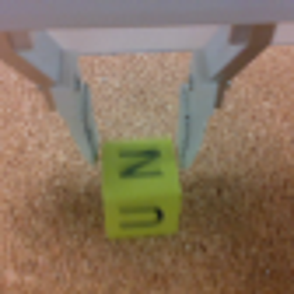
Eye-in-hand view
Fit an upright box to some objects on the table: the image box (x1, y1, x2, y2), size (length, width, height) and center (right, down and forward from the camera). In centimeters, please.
yellow-green letter cube: [102, 140, 182, 238]; [3.5, 3.2, 4.1]; [-0.3, 2.3, 18.1] cm

